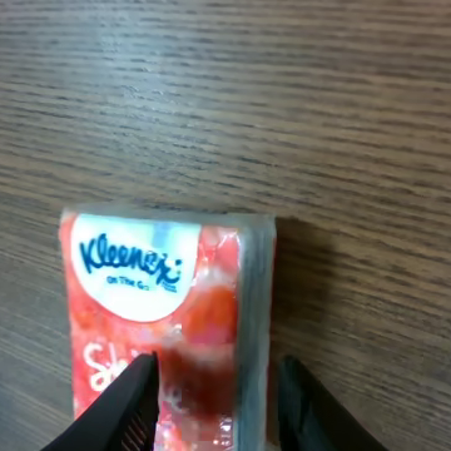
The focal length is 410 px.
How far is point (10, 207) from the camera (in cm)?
15.1
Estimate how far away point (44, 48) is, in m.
0.135
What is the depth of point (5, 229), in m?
0.154
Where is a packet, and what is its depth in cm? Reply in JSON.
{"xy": [169, 268], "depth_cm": 9.1}
